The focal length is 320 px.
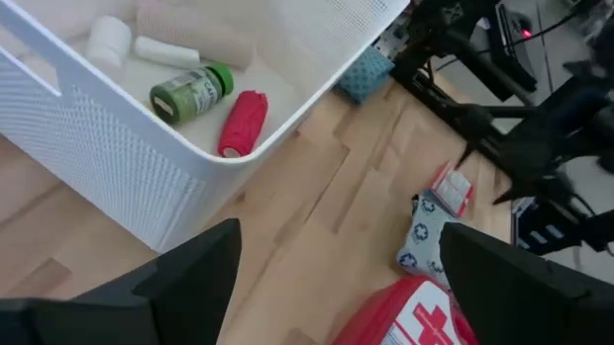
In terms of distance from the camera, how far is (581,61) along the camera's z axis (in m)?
0.403

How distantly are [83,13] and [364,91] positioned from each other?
1.375ft

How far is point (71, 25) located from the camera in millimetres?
379

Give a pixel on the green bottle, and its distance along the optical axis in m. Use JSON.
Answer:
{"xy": [189, 92], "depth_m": 0.387}

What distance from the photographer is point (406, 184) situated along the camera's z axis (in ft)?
1.891

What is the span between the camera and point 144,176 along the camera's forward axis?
21.8cm

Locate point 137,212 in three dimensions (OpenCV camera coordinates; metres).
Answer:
(-0.143, 0.034, 0.271)

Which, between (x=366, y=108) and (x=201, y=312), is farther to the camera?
(x=366, y=108)

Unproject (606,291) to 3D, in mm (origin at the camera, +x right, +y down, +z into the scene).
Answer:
(58, 23, 60)

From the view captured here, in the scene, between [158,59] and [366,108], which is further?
[366,108]

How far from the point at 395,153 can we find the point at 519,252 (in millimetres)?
544

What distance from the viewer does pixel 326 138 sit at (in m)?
0.536

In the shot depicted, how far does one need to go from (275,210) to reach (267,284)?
0.096m

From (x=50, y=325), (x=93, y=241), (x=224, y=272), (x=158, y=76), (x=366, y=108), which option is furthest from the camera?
(x=366, y=108)

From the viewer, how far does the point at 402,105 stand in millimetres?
718

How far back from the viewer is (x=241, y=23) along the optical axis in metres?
0.500

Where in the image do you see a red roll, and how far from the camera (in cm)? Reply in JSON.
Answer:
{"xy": [242, 123], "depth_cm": 41.0}

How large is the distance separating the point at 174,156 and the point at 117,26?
326mm

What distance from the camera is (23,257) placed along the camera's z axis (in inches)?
10.74
